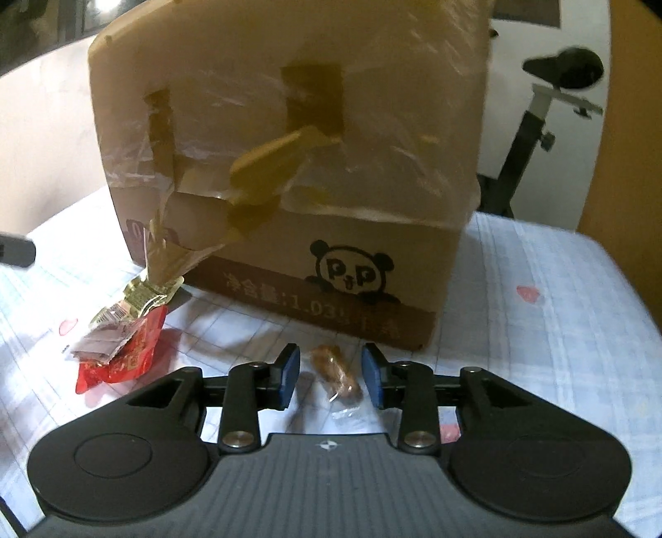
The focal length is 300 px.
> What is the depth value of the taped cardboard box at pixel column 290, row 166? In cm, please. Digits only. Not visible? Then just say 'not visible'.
12.8
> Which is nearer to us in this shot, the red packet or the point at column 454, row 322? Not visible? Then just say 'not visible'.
red packet
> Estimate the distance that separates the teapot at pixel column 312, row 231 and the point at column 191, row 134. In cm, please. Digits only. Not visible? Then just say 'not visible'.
not visible
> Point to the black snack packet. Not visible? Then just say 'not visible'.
not visible
